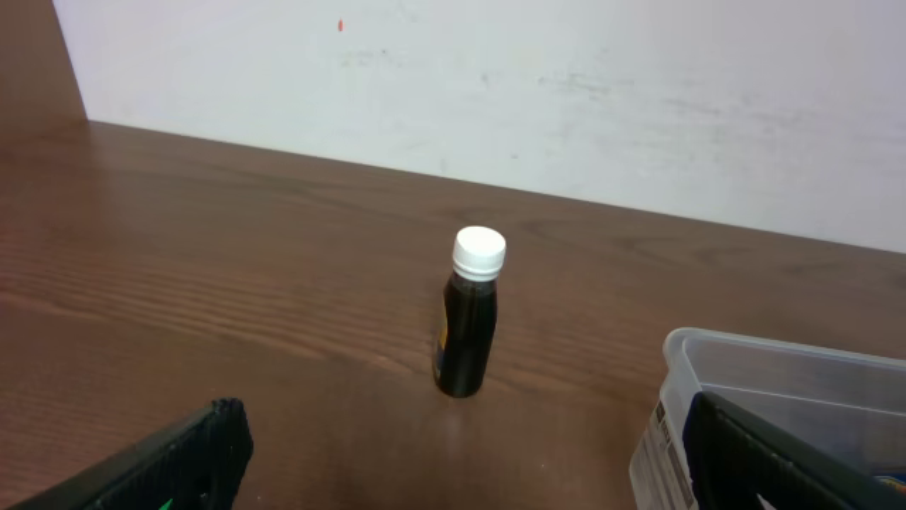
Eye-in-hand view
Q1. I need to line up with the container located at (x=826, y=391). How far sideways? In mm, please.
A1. Right 202 mm

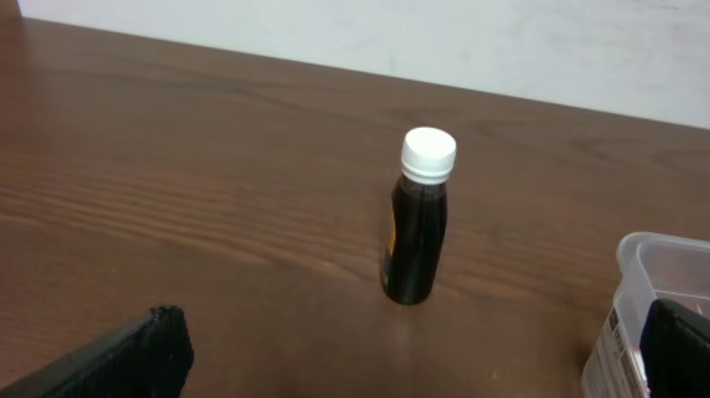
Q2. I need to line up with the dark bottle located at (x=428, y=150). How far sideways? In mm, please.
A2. Right 13 mm

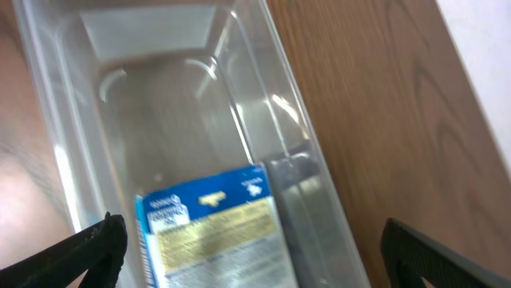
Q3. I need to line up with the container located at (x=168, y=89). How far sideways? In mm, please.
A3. Left 78 mm

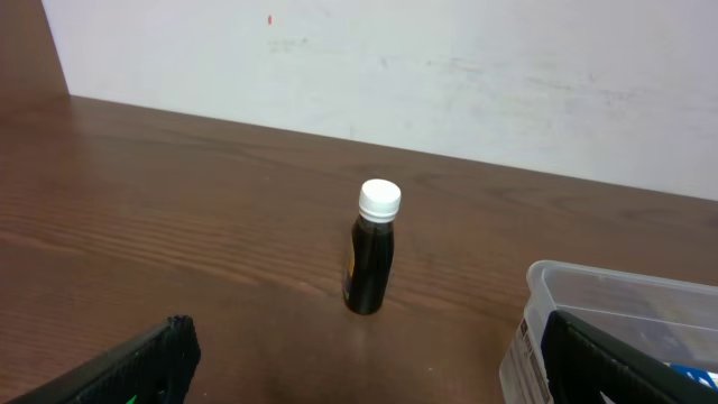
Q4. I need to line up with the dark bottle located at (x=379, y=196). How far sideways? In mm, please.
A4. Right 13 mm

